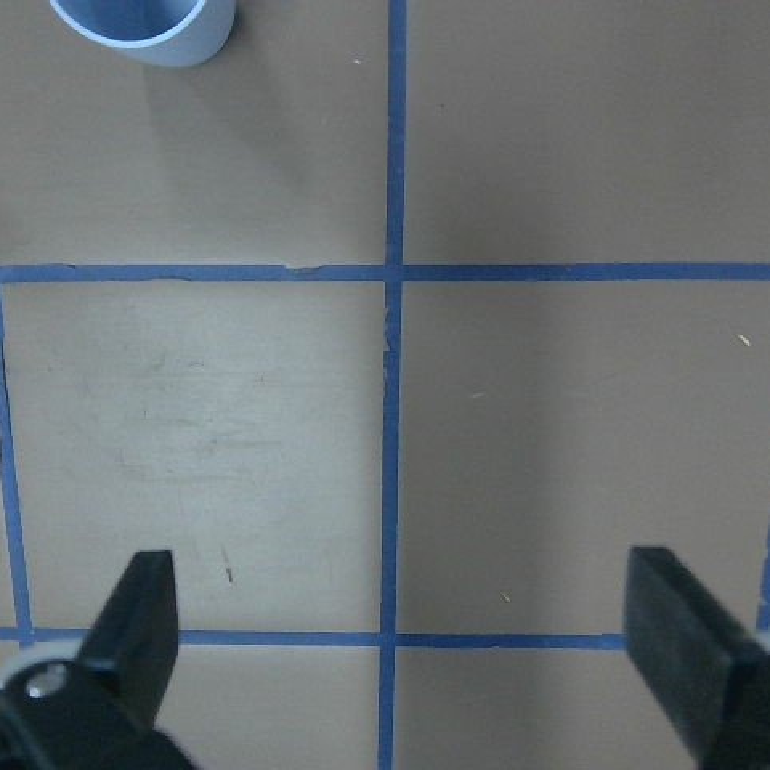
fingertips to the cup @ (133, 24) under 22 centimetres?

nope

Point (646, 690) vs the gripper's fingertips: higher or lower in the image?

lower

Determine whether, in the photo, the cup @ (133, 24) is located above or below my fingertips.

above

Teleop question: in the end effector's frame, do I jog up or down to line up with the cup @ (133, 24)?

up

